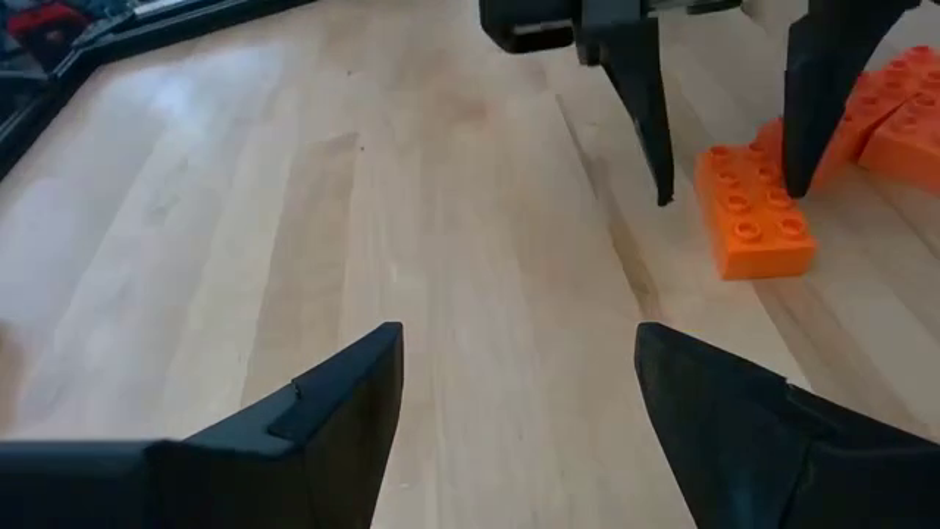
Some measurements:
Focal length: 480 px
[request] Turn the image upside down: which of the near-edge orange block near (761, 240) or the small orange block near (902, 149) would now appear lower?
Options: the small orange block | the near-edge orange block
[reply] the small orange block
[request] After spinning the image half a turn, is the small orange block near (902, 149) on the right-hand side?
Options: yes | no
[reply] no
